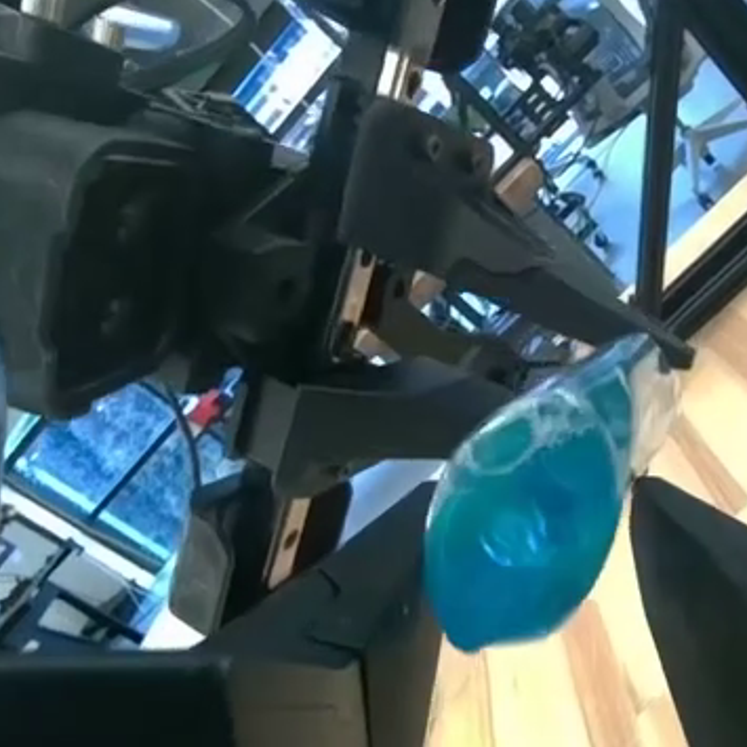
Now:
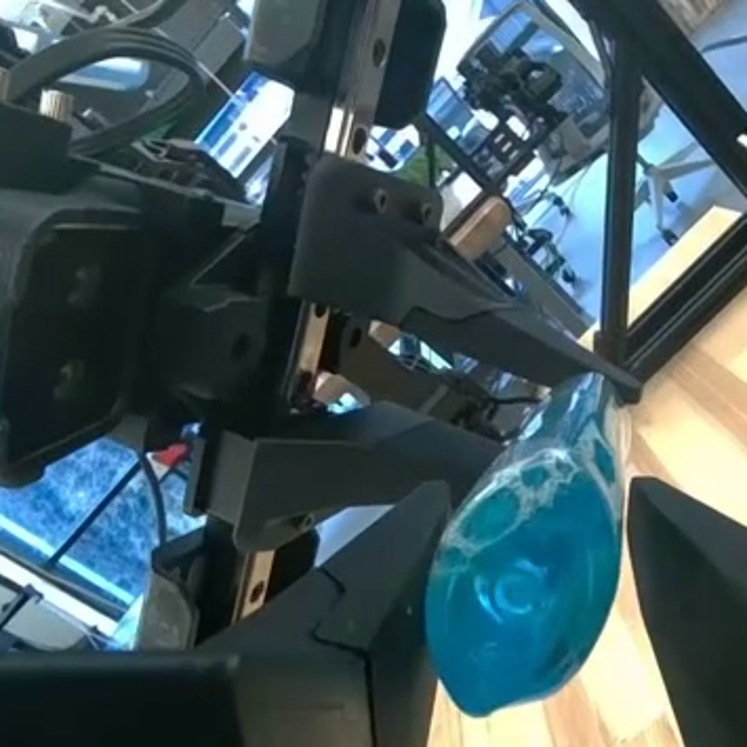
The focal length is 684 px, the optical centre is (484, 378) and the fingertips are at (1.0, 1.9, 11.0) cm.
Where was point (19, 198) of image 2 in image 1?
[72, 127]
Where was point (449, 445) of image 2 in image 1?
[486, 401]
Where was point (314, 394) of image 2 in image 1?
[355, 345]
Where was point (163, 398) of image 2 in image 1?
[207, 339]
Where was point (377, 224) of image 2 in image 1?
[428, 171]
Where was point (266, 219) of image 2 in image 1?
[315, 162]
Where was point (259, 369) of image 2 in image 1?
[303, 315]
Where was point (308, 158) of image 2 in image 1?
[360, 101]
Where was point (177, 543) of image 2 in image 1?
[216, 486]
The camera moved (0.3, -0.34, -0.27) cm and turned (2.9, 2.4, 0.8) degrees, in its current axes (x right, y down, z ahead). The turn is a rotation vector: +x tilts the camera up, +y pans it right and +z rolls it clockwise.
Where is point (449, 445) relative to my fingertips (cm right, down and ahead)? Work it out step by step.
Match in image 1: (486, 401)
Lens distortion: small
With the camera's turn undone = (486, 401) rotated by (-2.9, -2.4, -0.8) degrees = (458, 436)
Shift in x = 458 - 449 = 9 px, too small to triangulate
Estimated depth ~ 16.1 cm
Right of the camera = (x - centre x) * depth / focal length = (449 - 484) * 16.1 / 684 = -0.8 cm
Down from the camera = (y - centre y) * depth / focal length = (445 - 378) * 16.1 / 684 = 1.6 cm
Offset = (right, down, depth) - fingertips = (-0.8, 1.6, 16.1) - (1.0, 1.9, 11.0) = (-1.8, -0.3, 5.1) cm
Between the fingers? no
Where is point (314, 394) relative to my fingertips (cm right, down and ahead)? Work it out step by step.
Match in image 1: (355, 345)
Lens distortion: small, but there's too little parallax to triangulate reliably
Estimated depth ~ 17.5 cm
Right of the camera = (x - centre x) * depth / focal length = (314 - 484) * 17.5 / 684 = -4.3 cm
Down from the camera = (y - centre y) * depth / focal length = (394 - 378) * 17.5 / 684 = 0.4 cm
Offset = (right, down, depth) - fingertips = (-4.3, 0.4, 17.5) - (1.0, 1.9, 11.0) = (-5.3, -1.5, 6.5) cm
Between the fingers? no
